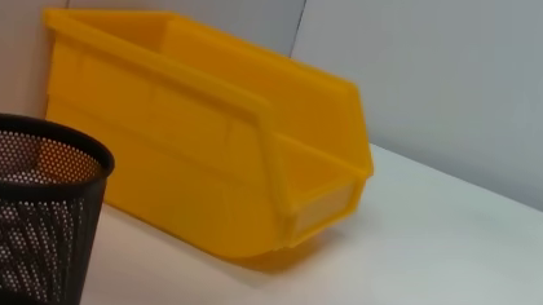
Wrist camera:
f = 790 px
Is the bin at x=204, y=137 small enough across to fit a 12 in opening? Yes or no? yes
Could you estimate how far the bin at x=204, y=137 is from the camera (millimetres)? Close to 511 mm.
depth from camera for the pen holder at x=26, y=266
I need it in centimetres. Estimated at 33.8 cm.
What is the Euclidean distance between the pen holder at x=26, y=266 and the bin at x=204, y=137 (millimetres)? About 185 mm, straight-line.
